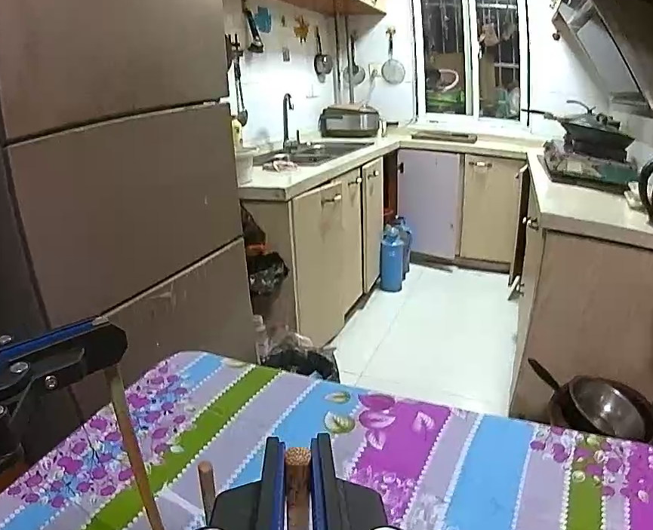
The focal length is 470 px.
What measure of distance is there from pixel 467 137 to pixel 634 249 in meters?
1.817

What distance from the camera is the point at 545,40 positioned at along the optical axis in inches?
101.65

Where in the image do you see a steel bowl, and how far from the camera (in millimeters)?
(602, 406), 1197 millimeters

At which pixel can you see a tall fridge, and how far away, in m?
(100, 116), 0.723 m

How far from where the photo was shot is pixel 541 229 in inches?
49.64

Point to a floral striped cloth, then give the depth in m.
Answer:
(485, 478), 0.457 m

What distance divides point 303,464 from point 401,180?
9.327 ft

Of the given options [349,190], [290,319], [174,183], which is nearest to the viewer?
[174,183]

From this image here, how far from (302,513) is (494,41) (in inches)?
133.39

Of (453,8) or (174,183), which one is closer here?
(174,183)

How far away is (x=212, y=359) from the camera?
71.3 centimetres

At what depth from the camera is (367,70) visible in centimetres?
304.7

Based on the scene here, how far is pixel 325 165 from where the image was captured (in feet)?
6.288

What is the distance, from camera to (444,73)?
303.0cm

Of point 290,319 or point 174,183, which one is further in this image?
point 290,319

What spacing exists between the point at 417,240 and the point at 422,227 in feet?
0.326

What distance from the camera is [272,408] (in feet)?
1.944

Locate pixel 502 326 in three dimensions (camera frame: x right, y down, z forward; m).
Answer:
(0.889, 0.291, 2.215)

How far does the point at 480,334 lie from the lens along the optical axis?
215.6 centimetres

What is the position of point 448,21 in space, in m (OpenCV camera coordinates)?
(0.859, -1.720, 2.858)
